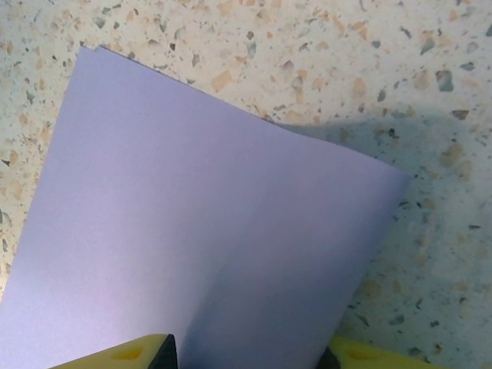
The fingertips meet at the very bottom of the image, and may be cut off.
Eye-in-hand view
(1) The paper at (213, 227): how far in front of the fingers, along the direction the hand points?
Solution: About 0.6 inches.
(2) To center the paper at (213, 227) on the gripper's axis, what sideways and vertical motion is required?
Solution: Left by 0.3 inches / up by 1.0 inches.
